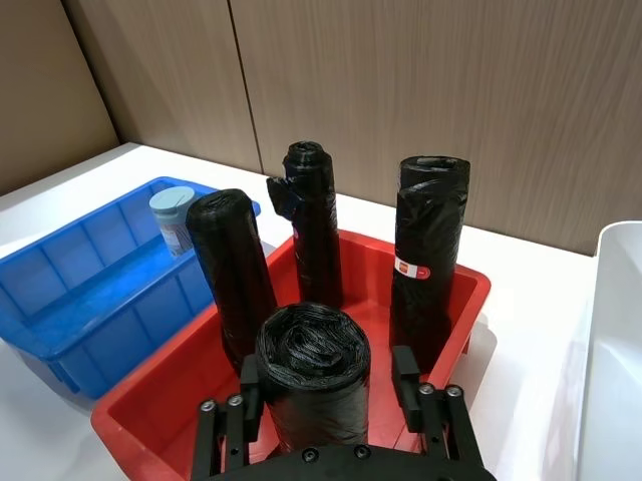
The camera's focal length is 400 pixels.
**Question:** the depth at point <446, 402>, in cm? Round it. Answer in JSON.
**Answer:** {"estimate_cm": 14}

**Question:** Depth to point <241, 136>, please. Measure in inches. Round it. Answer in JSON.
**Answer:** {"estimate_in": 25}

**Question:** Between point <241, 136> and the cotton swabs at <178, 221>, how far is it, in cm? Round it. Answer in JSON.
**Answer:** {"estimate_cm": 25}

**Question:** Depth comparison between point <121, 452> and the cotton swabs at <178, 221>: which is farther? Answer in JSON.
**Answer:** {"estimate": "cotton swabs at <178, 221>"}

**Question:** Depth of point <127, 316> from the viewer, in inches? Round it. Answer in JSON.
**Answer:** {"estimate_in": 13}

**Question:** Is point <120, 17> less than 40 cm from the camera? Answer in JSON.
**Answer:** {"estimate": false}

